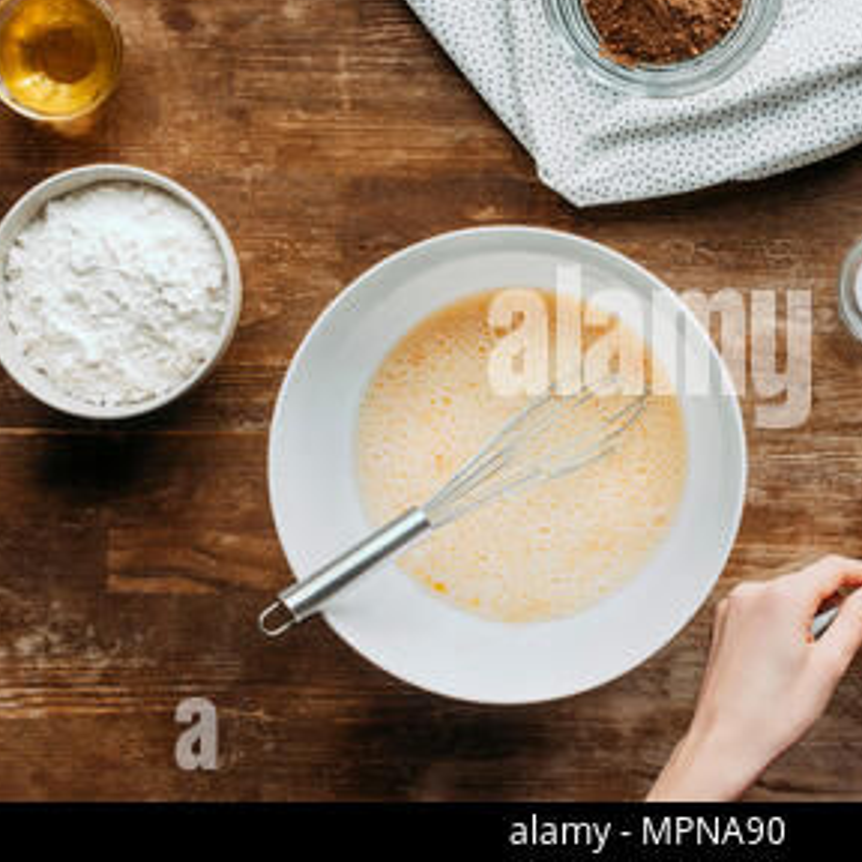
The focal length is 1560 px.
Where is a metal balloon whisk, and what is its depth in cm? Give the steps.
Position in the image: (480, 483)
Edge pixels: (258, 624), (645, 393)
Apparent size = sqrt((645 - 258)^2 + (624 - 393)^2) = 451 px
Real size ≈ 24.7 cm
Distance = focal length * real size / apparent size = 1560 * 24.7 / 451 = 85.4 cm
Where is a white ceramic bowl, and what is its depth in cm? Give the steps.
Position in the image: (402, 600)
Edge pixels: (336, 300), (647, 653)
Apparent size = sqrt((647 - 336)^2 + (653 - 300)^2) = 470 px
Real size ≈ 25.4 cm
Distance = focal length * real size / apparent size = 1560 * 25.4 / 470 = 84.3 cm
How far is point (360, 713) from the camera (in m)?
0.893
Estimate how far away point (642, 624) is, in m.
0.843
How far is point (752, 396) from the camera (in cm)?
88.5
